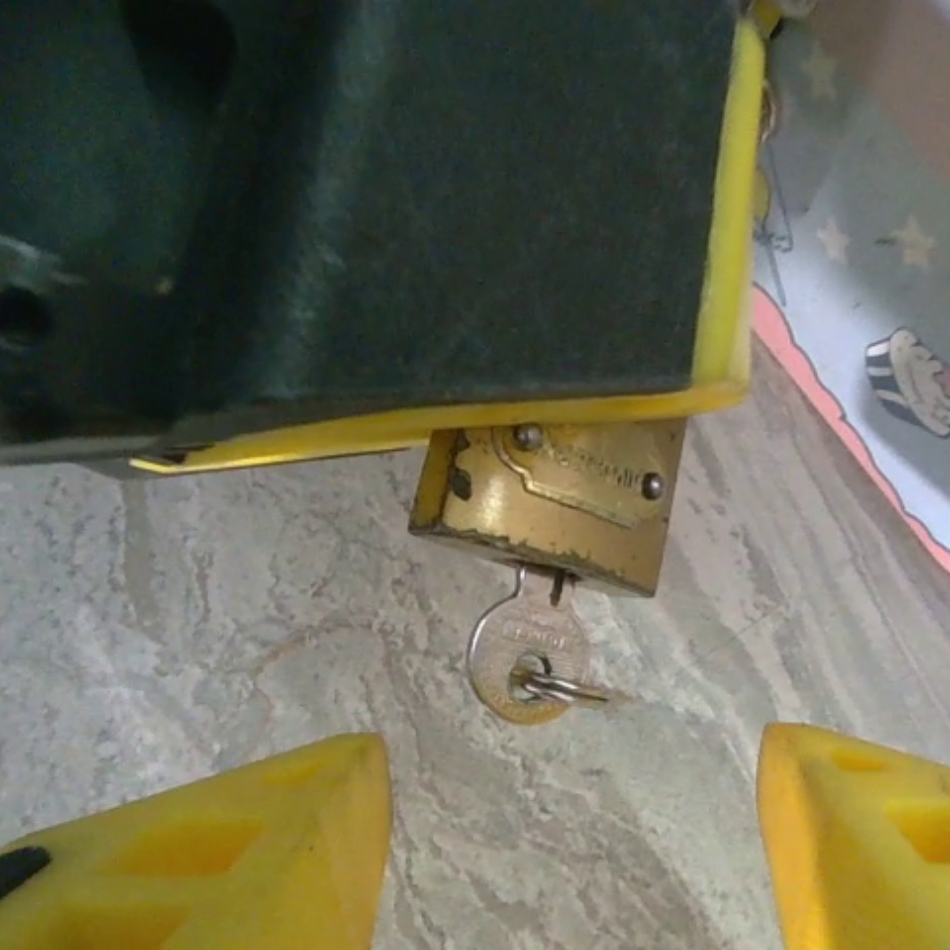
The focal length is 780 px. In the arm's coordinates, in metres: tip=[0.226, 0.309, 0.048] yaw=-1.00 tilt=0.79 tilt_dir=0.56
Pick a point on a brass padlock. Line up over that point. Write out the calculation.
Brass padlock: pixel (574, 499)
Going straight down, the gripper lands at: (574, 765)
Error right in the picture: about 0.000 m
Error up in the picture: about 0.027 m
Picture right, in the arm's axes = (cos(yaw), sin(yaw)) = (cos(-1.00), sin(-1.00)) = (0.540, -0.841)
Picture up, in the arm's axes = (-sin(yaw), cos(yaw)) = (0.841, 0.540)
Move = error right * picture right + error up * picture up = 0.000 * (0.540, -0.841) + 0.027 * (0.841, 0.540) = (0.023, 0.015) m
Goal = tip + move = (0.226, 0.309) + (0.023, 0.015) = (0.249, 0.324) m
Length of the move = sqrt(0.023^2 + 0.015^2) = 0.027 m
Already lined up (within 0.02 m)? 0.027 >= 0.02, so no
